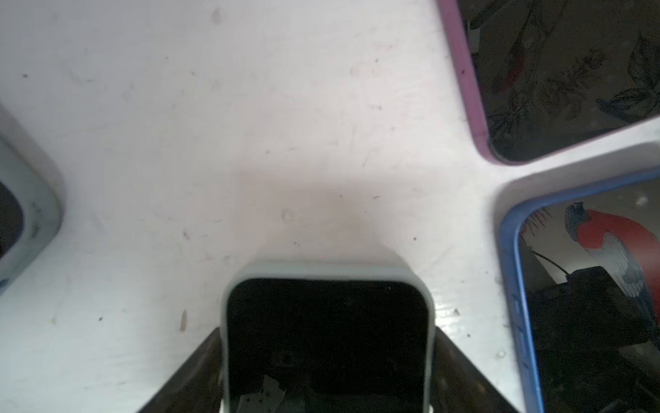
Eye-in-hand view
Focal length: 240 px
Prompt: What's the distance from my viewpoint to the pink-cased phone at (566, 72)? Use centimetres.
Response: About 7.7 cm

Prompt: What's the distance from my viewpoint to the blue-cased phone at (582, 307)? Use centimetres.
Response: About 8.7 cm

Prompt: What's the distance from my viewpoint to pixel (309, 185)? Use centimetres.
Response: About 8.8 cm

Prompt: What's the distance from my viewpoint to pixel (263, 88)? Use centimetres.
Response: About 8.3 cm

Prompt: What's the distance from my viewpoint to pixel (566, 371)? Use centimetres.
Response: About 9.1 cm

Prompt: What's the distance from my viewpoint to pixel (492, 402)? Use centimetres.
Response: About 6.3 cm

